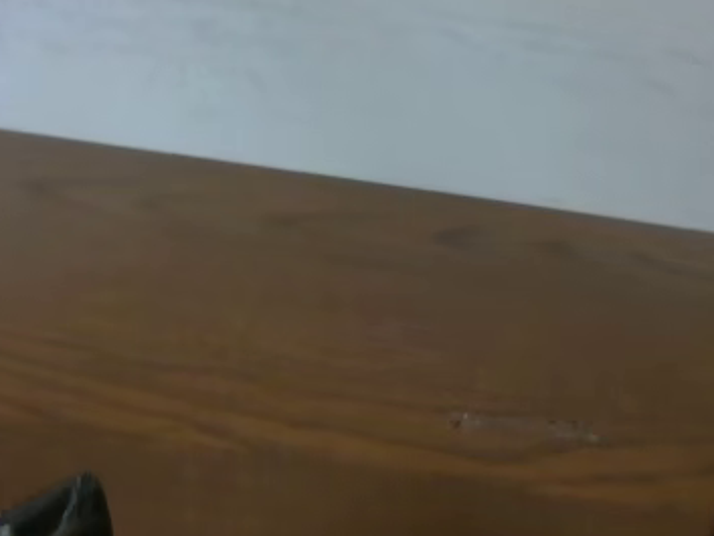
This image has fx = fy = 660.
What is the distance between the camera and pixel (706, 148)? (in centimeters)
Approx. 56.2 cm.

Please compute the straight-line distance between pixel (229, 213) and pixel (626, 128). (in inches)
Approx. 13.7 in.

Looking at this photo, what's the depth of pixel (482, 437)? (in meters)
Approx. 0.340 m.

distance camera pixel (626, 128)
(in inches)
Approx. 22.3 in.

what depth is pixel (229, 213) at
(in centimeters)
Approx. 54.0 cm.

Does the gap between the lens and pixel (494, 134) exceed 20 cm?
Yes.

